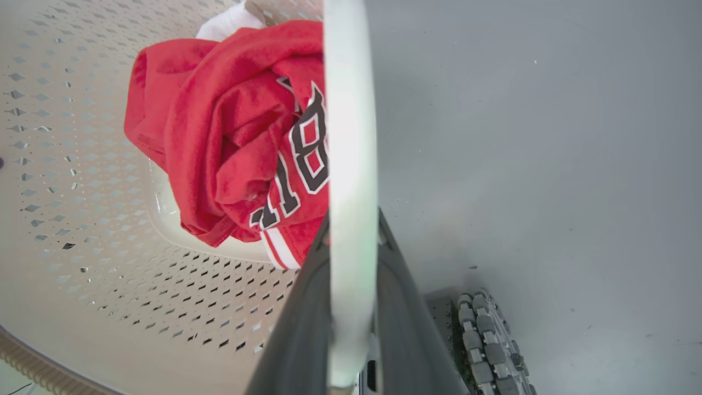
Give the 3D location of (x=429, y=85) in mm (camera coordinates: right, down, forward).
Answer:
(115, -156, 385)

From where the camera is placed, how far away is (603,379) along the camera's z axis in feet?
1.39

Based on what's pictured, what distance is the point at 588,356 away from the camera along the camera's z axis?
424 millimetres

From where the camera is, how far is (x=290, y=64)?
17.2 centimetres

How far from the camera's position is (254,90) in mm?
173

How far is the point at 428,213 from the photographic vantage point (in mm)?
433

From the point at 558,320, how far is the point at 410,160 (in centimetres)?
35.1

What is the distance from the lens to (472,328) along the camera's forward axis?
14.27 inches

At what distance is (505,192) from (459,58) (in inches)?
7.89

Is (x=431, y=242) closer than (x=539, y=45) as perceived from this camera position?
No

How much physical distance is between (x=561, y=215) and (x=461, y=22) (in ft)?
0.99

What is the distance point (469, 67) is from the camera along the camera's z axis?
1.197 feet

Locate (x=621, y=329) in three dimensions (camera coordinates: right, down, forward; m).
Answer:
(0.427, 0.210, 0.400)

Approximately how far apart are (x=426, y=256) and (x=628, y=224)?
0.924 ft

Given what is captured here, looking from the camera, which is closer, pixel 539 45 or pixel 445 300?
pixel 539 45

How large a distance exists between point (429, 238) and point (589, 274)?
23.8cm

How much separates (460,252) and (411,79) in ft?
0.91

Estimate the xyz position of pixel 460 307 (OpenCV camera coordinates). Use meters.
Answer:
(0.173, 0.173, 0.414)

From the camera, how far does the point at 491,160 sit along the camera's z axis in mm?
389

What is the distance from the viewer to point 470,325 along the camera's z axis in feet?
1.21
